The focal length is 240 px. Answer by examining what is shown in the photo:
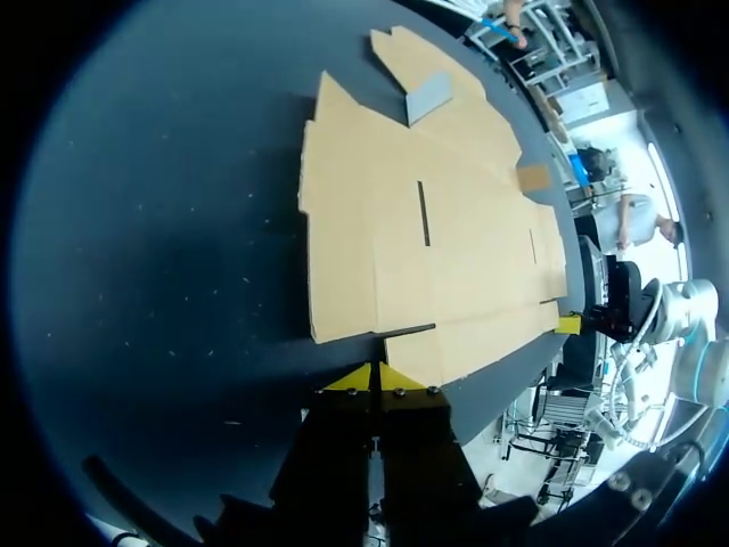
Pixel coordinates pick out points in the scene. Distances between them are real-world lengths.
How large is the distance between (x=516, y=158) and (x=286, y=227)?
1.134 ft

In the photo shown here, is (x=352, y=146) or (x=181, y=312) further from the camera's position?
(x=352, y=146)

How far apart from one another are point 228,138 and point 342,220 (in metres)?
0.073

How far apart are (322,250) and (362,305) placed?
0.107 ft

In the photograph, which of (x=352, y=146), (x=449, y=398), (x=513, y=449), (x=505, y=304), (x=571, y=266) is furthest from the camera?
(x=513, y=449)

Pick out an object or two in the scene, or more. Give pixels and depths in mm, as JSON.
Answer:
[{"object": "cardboard", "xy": [420, 218], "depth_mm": 142}]

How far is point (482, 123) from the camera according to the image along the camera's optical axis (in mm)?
234

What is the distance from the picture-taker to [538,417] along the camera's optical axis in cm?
119.8

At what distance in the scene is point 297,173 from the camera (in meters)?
0.102

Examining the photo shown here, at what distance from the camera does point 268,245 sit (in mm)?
92

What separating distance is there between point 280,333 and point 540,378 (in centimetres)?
180.9

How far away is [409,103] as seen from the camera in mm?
151

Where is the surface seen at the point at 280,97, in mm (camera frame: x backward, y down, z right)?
(-100, -106, -54)

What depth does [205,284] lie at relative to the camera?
77 mm

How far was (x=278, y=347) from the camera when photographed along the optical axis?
9.0 cm

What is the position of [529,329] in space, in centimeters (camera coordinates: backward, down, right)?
(-21.5, 5.2, 16.5)

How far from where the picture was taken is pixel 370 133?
0.414ft

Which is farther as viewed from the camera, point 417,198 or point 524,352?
point 524,352
